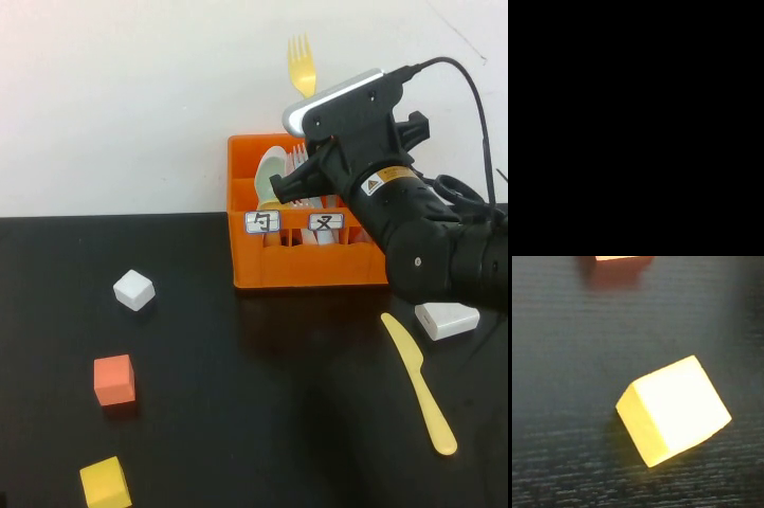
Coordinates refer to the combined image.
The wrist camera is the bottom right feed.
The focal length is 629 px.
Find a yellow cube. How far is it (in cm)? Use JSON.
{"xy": [674, 410], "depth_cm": 29.6}
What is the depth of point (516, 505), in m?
0.29
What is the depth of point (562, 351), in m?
0.33
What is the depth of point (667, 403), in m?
0.30
